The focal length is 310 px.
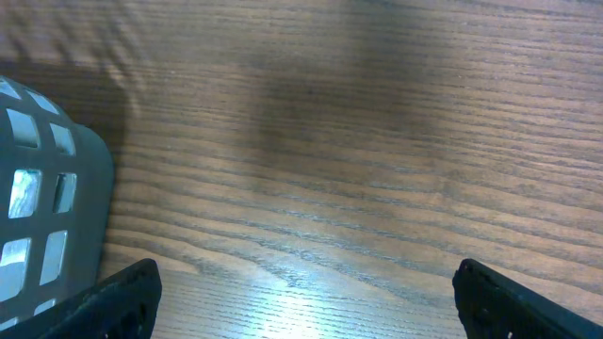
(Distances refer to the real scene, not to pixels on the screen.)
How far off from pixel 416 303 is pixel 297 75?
6.51 inches

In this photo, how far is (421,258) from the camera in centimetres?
19.1

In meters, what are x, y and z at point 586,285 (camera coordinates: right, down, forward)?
(0.169, 0.069, 0.181)

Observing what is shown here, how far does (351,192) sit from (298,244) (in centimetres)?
4.8

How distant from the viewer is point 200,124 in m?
0.210

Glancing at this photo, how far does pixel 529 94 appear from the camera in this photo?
0.191 metres

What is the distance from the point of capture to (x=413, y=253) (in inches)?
7.54

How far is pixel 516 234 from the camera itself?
0.187m

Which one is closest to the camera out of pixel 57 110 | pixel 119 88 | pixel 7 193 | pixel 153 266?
pixel 153 266

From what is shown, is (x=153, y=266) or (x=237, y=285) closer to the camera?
(x=153, y=266)

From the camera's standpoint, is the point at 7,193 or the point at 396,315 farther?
the point at 396,315

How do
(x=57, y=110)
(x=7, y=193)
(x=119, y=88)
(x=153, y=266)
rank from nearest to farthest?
(x=153, y=266)
(x=7, y=193)
(x=57, y=110)
(x=119, y=88)

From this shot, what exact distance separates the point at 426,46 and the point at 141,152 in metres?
0.205

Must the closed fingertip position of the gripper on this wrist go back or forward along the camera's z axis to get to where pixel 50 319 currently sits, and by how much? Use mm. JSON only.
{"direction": "back", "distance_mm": 34}

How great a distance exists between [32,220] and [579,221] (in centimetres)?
30.1

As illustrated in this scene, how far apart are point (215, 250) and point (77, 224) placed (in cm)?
8.2

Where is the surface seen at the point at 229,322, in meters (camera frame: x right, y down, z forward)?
(-0.049, 0.100, 0.200)

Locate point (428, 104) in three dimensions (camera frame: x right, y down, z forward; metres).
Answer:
(0.080, -0.042, 0.196)

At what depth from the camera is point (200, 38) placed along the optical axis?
214 mm

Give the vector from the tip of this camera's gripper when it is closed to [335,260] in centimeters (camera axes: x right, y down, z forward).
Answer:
(2.2, 2.4, 10.1)

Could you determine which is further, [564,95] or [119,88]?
[119,88]

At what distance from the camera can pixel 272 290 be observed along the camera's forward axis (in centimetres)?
19.8

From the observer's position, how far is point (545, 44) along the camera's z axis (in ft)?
0.630

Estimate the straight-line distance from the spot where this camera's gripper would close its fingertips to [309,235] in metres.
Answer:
0.103

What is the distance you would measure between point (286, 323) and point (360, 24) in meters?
0.202

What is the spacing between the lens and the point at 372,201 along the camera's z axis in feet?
0.642

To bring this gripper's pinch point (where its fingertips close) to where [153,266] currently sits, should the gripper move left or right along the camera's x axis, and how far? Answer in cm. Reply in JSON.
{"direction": "left", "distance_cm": 4.6}
